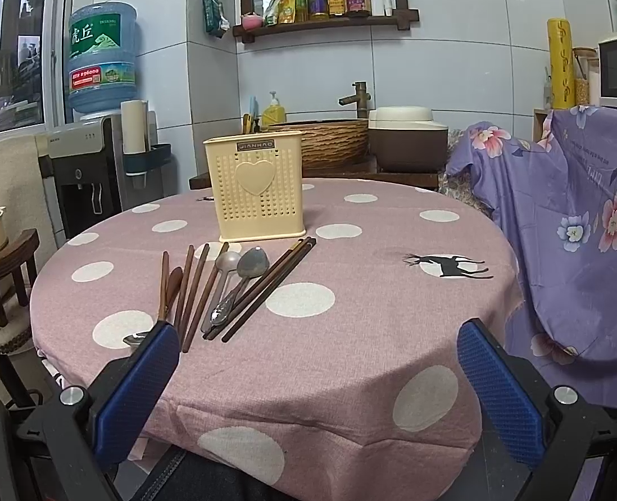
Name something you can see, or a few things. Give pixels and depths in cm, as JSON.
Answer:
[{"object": "holder", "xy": [260, 187], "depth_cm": 49.5}]

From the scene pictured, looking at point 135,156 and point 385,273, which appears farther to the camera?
point 135,156

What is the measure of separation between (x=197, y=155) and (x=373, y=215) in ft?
2.655

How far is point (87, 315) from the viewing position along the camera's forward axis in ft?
1.089

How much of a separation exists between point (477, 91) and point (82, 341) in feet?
4.831

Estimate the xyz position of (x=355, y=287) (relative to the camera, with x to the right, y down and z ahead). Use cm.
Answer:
(5.1, 4.1, 37.5)

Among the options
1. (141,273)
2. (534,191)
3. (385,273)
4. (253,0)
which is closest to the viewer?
(385,273)

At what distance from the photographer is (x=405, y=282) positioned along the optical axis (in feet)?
1.233

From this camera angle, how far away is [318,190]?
81.0 centimetres

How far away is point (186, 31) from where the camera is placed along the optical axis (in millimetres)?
969

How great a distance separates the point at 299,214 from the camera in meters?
0.521

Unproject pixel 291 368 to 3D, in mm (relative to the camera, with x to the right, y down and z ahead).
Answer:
(-13, 93, 263)

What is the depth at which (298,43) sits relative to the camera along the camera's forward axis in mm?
1270

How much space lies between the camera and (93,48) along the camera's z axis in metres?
0.821

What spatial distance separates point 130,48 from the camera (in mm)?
937

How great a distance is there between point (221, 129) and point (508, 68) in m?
1.217

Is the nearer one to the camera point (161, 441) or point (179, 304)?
point (161, 441)

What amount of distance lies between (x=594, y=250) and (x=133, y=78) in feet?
5.021
